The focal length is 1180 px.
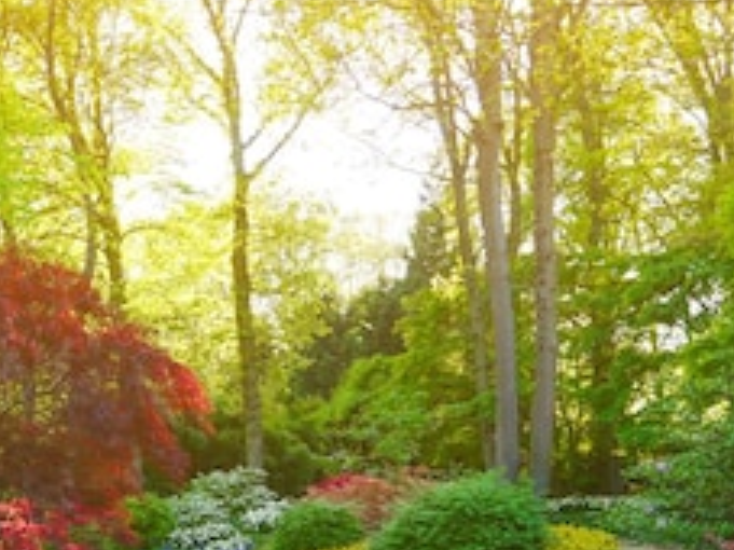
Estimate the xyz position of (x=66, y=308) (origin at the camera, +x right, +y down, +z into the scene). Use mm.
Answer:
(-2283, 252, 8781)

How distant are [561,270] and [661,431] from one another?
495 inches

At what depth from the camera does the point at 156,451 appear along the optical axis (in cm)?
910

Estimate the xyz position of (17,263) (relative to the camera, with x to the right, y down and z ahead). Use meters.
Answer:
(-2.65, -0.09, 8.77)

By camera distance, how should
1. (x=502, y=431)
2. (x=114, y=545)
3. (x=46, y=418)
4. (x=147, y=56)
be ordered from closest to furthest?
(x=46, y=418)
(x=114, y=545)
(x=502, y=431)
(x=147, y=56)

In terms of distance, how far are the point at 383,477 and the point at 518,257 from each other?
8267mm

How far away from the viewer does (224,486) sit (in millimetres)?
21115

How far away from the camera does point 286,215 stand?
91.6 ft

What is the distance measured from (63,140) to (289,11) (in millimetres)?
5077

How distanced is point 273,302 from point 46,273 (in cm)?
2261

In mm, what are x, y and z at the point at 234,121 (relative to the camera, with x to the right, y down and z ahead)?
(-2887, -3240, 25632)

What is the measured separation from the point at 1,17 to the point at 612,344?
1398cm

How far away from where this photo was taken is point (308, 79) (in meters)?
24.5

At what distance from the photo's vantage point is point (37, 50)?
23865 mm

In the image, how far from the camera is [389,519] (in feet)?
50.8

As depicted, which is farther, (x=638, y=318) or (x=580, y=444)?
(x=580, y=444)

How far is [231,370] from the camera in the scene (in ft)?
103

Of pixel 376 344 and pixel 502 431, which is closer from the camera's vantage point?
pixel 502 431

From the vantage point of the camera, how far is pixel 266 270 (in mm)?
29856

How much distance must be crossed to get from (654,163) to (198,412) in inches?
697

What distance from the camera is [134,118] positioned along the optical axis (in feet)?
81.8

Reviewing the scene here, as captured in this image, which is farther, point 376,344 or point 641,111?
point 376,344

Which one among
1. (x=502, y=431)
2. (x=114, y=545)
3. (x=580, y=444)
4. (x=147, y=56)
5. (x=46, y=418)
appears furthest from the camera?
(x=580, y=444)
